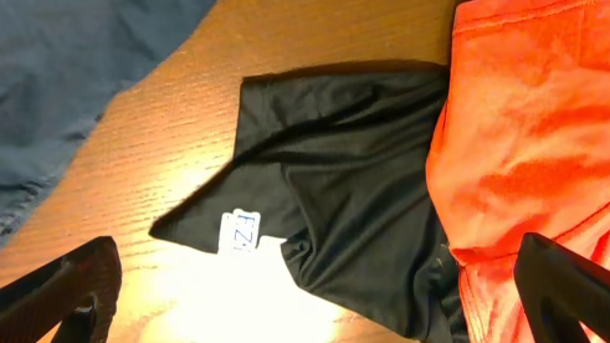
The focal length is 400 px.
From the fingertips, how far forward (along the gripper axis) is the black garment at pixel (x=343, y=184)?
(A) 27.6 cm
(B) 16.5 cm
(B) 16.5 cm
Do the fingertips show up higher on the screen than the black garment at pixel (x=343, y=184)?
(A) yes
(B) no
(B) no
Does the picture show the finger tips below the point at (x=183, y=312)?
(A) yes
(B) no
(B) no
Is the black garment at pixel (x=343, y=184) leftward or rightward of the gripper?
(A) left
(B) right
(B) right
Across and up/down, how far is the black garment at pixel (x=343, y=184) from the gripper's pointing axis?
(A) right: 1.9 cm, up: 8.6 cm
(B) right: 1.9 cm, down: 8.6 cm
(B) right: 1.9 cm, down: 8.6 cm
